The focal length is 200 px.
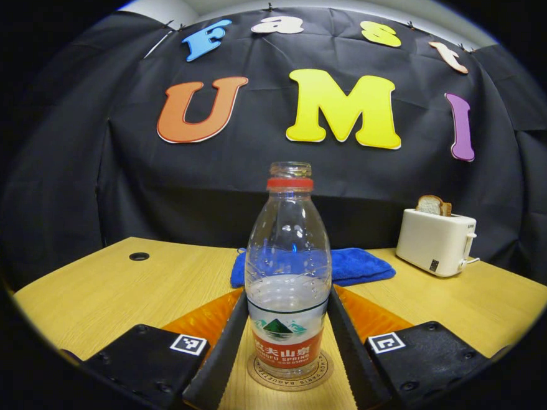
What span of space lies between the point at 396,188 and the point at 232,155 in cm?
46.4

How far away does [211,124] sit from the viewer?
514 mm

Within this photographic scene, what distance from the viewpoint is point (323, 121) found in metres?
0.486

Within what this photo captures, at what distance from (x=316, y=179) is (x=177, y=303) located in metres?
0.428

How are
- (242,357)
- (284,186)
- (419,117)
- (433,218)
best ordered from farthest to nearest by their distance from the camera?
1. (419,117)
2. (433,218)
3. (242,357)
4. (284,186)

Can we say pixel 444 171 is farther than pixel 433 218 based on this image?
Yes

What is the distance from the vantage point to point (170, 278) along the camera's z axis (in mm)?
319

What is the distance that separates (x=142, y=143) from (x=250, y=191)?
1.352 ft

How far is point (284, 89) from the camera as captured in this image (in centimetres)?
49.8

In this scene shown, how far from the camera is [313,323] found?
0.103m

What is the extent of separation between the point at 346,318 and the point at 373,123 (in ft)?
1.865

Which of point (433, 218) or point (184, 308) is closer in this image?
point (184, 308)

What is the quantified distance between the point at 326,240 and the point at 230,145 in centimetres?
46.6

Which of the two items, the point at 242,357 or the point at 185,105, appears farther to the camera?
the point at 185,105

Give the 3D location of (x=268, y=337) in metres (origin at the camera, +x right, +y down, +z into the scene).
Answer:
(-0.005, 0.097, 0.103)

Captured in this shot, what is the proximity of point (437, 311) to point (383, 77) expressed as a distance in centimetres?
74.5

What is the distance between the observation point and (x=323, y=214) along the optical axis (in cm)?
49.4

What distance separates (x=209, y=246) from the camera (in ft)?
1.731

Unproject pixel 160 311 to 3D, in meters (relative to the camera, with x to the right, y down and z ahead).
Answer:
(-0.166, 0.170, 0.214)

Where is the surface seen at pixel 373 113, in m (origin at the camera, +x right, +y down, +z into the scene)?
(0.283, -0.307, 0.471)

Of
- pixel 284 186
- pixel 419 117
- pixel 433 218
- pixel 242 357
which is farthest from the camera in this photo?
pixel 419 117

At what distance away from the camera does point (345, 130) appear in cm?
48.0

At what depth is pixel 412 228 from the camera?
1.341ft
